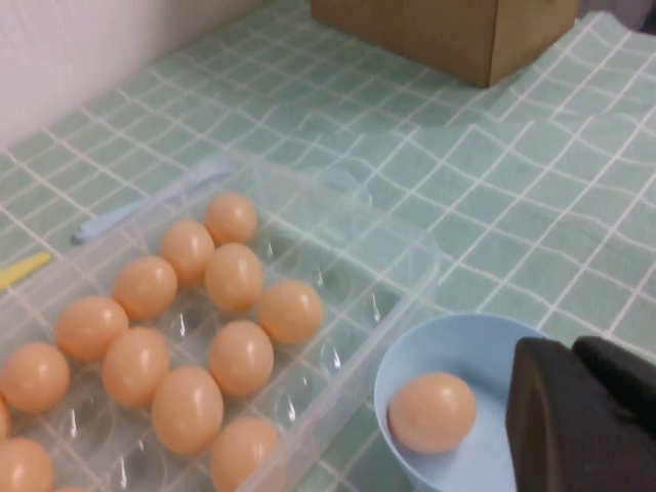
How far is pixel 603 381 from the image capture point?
0.097 meters

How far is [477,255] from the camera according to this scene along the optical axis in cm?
50.5

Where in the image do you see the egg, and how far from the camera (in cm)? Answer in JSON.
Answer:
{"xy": [431, 413], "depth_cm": 35.4}

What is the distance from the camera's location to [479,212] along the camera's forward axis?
0.544 metres

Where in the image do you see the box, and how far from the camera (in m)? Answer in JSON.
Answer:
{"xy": [402, 257], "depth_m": 0.481}

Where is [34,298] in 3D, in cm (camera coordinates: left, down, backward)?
(21.5, 3.4, -45.8)

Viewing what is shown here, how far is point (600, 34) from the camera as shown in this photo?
751 millimetres

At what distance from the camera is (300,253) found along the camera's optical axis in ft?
1.743

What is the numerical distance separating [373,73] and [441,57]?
83 mm

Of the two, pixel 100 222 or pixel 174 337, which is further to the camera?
pixel 100 222

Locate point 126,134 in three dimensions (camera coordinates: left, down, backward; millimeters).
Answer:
(236, -137, -729)

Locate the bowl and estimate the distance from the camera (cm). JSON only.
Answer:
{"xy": [461, 336], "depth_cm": 40.1}

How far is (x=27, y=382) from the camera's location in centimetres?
42.2

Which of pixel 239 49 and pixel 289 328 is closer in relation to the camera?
pixel 289 328

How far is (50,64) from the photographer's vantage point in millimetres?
750

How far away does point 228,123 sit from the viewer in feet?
2.357

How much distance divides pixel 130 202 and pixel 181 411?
0.304m

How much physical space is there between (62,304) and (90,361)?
0.172ft

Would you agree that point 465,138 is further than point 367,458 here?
Yes

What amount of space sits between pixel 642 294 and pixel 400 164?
0.250 m
